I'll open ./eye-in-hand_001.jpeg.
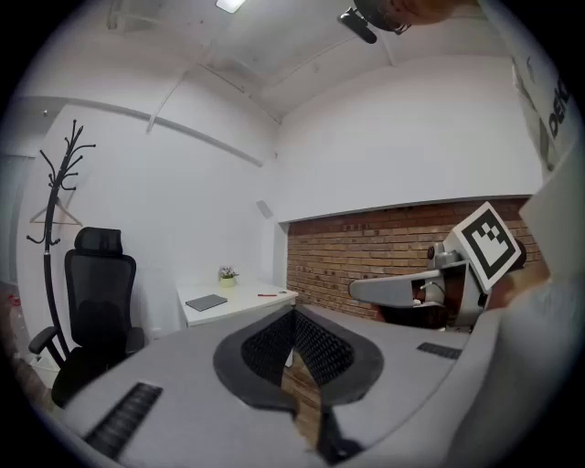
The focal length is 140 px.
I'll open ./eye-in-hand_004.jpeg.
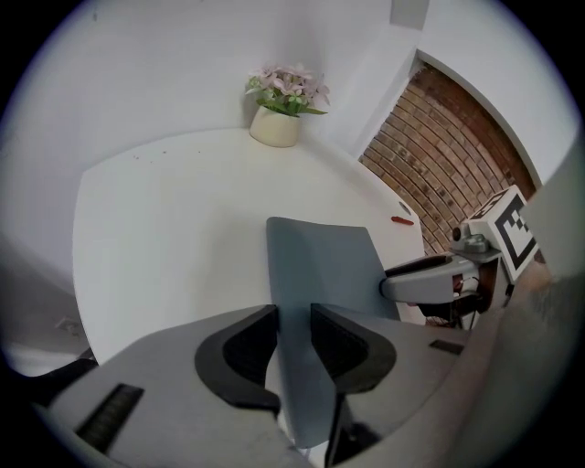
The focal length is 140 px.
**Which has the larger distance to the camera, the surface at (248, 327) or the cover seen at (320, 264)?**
The cover seen at (320, 264).

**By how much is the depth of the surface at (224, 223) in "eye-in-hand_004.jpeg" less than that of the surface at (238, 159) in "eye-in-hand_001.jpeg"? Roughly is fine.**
4 ft.

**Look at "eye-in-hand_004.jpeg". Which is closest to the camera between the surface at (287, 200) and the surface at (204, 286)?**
The surface at (204, 286).

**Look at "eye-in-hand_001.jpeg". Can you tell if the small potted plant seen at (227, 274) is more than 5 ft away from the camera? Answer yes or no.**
No.

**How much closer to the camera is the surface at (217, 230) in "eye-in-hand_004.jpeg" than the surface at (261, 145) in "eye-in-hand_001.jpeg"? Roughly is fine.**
5 ft.

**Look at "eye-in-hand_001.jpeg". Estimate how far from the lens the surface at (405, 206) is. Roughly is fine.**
3 ft.

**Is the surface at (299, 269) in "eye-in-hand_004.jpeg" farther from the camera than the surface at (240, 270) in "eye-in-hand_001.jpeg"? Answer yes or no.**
No.

